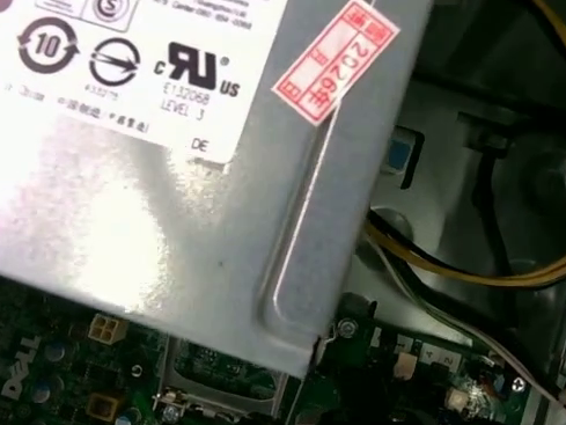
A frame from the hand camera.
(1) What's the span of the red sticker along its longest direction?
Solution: 1.5 cm
